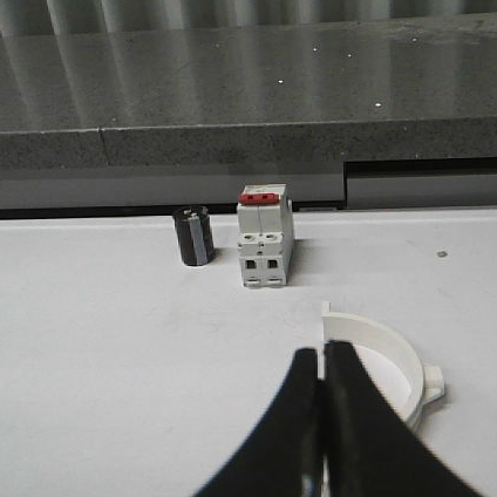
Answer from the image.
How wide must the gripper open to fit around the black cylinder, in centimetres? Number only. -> 2.9
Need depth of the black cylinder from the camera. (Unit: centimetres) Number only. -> 48.6
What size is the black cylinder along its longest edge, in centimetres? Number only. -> 5.2
